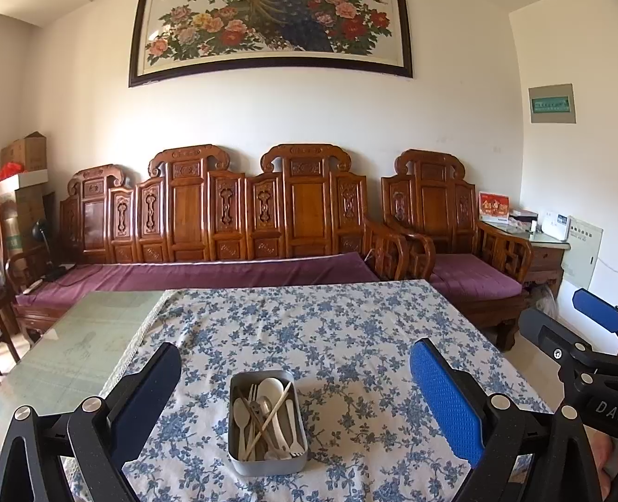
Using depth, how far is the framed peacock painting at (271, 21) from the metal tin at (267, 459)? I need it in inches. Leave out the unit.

79

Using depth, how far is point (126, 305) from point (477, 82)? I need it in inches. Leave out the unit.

96

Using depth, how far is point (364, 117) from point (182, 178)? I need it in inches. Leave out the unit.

45

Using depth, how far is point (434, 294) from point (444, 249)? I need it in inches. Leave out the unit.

35

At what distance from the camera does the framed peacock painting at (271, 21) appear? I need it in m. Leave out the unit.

1.33

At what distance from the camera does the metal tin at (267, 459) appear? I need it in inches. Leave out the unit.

14

